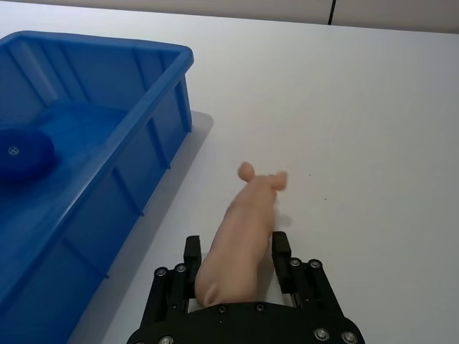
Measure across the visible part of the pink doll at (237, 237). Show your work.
Actual size ≈ 2.9 cm
Edges: (216, 231), (269, 246)
Size in the image = √((269 - 216)² + (246 - 231)²) = 55 px
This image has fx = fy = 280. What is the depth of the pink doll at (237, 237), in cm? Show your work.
Distance = focal length · actual size / size in the image = 280 · 2.9 / 55 = 14.8 cm
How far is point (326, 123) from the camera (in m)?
0.269
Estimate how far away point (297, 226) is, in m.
0.199
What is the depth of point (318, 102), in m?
0.290
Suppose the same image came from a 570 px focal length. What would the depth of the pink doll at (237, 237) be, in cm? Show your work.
Distance = focal length · actual size / size in the image = 570 · 2.9 / 55 = 30.1 cm
